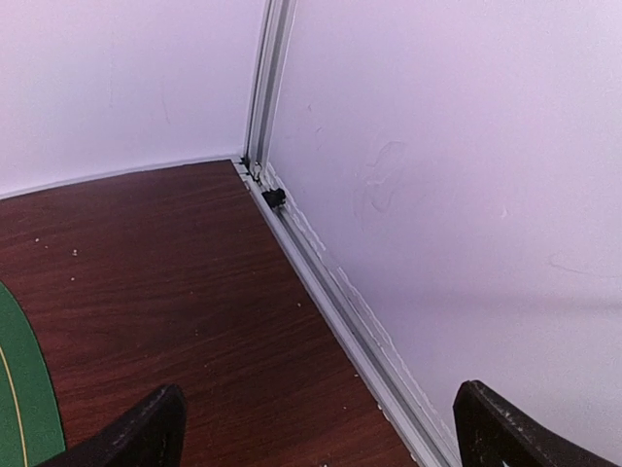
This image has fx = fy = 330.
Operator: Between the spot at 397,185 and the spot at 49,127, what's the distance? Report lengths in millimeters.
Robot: 425 millimeters.
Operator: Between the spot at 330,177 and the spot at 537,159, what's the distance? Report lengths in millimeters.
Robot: 231 millimeters.
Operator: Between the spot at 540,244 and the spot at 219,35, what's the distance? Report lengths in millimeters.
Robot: 417 millimeters.
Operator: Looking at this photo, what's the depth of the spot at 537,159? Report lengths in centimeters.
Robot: 16.4 centimeters.
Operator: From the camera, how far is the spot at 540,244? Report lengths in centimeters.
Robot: 17.1 centimeters.
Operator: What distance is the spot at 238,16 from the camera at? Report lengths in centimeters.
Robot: 35.5 centimeters.
